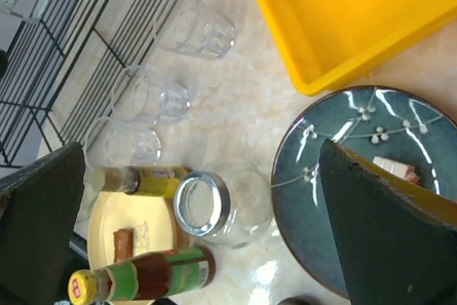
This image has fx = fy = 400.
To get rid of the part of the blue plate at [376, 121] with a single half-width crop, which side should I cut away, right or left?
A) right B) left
A
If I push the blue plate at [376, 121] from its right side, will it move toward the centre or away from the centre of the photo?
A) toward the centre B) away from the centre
A
